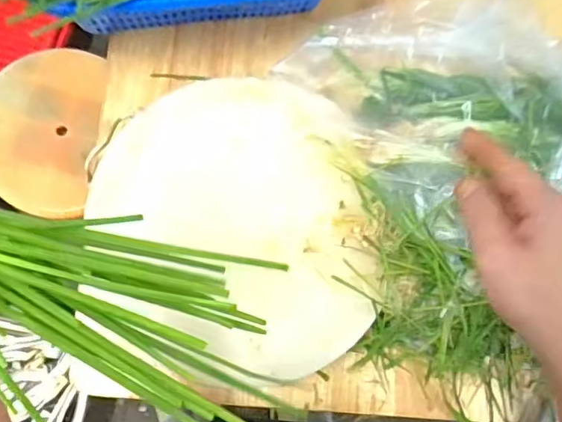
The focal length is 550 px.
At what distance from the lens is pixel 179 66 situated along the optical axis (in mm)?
729

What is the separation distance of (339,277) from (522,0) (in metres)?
0.370

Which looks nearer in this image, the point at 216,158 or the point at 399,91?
the point at 216,158

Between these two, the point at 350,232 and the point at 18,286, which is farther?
the point at 350,232

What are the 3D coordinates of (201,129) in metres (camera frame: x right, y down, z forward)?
(-0.089, -0.090, 0.624)

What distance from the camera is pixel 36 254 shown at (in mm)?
246

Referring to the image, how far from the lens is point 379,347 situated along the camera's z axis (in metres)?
0.659

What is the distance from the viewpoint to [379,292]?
2.114 feet

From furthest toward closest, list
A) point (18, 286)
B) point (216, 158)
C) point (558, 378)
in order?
point (216, 158) → point (558, 378) → point (18, 286)

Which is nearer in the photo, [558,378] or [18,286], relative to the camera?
[18,286]

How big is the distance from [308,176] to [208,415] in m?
0.414

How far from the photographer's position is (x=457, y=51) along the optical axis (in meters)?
0.704

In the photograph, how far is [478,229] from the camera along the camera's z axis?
0.352m

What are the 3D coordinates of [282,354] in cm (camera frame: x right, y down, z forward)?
(0.2, 16.6, 62.2)

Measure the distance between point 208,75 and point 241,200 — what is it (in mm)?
199

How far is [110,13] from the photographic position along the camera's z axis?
0.675 m

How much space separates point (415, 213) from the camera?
0.629 metres

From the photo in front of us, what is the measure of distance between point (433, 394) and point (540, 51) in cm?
42.3

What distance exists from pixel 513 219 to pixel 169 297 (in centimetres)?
22.4

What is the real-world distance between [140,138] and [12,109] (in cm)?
51.0

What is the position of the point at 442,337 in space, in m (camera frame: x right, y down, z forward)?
(0.189, 0.149, 0.639)

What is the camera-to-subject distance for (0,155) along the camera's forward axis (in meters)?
0.971

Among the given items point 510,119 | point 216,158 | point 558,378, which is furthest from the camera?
point 510,119
